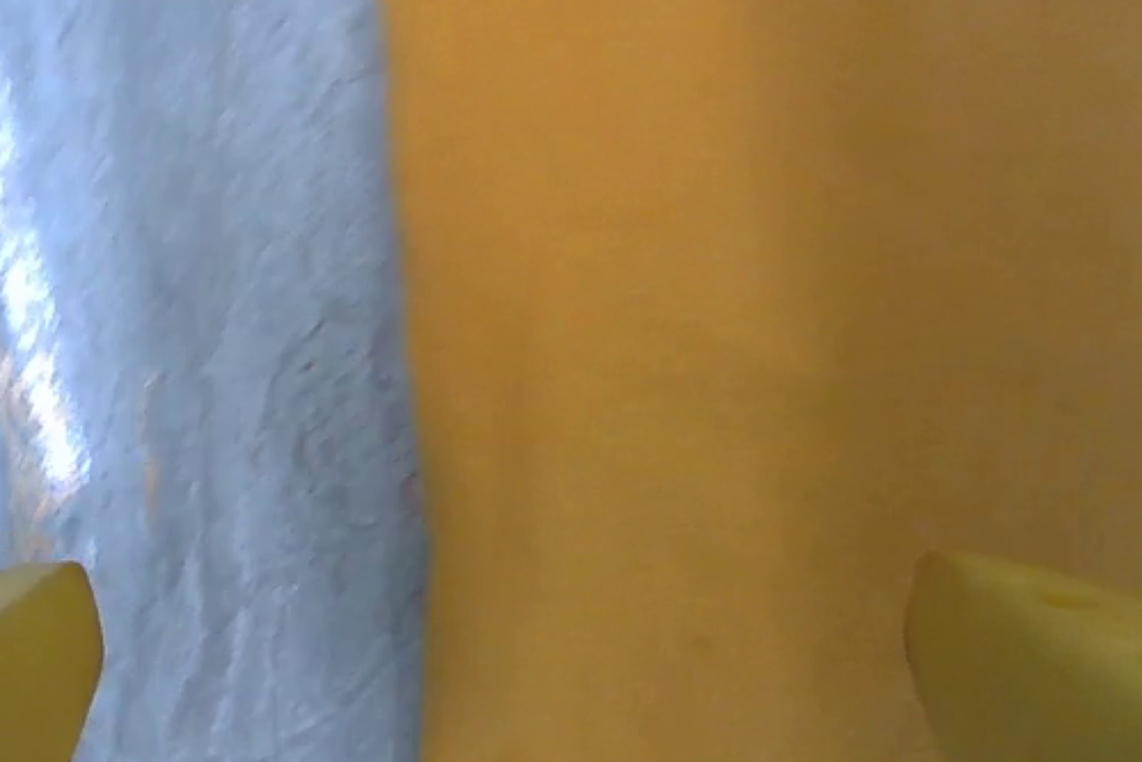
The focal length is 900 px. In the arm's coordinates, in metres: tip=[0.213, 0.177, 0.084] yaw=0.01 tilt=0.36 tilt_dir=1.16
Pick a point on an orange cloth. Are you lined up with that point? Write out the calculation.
Orange cloth: pixel (809, 21)
Going straight down, the gripper lands at: (443, 416)
Gap right in the picture ~ 0.066 m
Gap up in the picture ~ 0.069 m
Picture right, in the arm's axes = (cos(yaw), sin(yaw)) = (cos(0.01), sin(0.01)) = (1.000, 0.010)
Picture up, in the arm's axes = (-sin(yaw), cos(yaw)) = (-0.010, 1.000)
Move = gap right * picture right + gap up * picture up = 0.066 * (1.000, 0.010) + 0.069 * (-0.010, 1.000) = (0.065, 0.070) m
Target = tip + move = (0.213, 0.177) + (0.065, 0.070) = (0.278, 0.247) m
Distance to move = sqrt(0.065**2 + 0.070**2) = 0.096 m
Lined up (within 0.02 m)? 0.096 >= 0.02, so no
